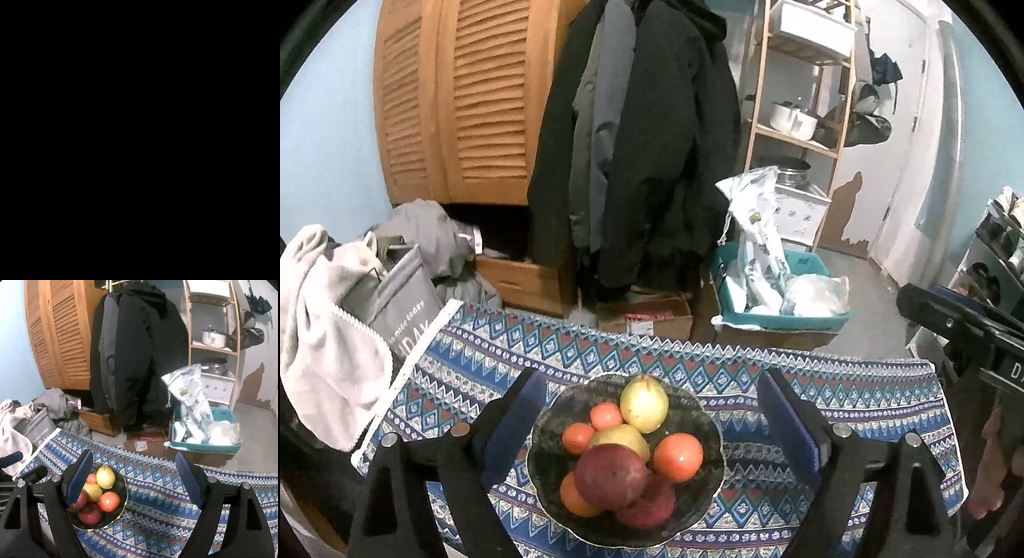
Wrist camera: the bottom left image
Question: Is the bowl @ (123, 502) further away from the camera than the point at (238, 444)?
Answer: no

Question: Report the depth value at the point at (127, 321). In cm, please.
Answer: 45.5 centimeters

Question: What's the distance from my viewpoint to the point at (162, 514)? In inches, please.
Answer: 11.9 inches

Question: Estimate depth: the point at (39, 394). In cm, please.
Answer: 103.0 centimeters

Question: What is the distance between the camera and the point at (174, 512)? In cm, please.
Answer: 30.5 centimeters

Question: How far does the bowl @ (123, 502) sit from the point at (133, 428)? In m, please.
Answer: 0.674 meters

